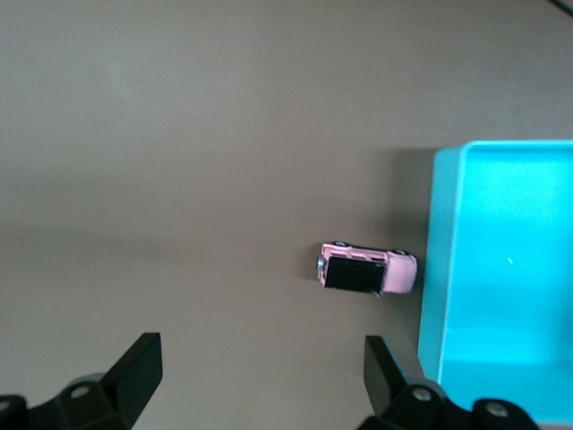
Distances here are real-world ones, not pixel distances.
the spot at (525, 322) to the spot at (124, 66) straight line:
62.3cm.
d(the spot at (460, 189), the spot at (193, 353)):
41.3cm.
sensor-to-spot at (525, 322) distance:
46.9cm.
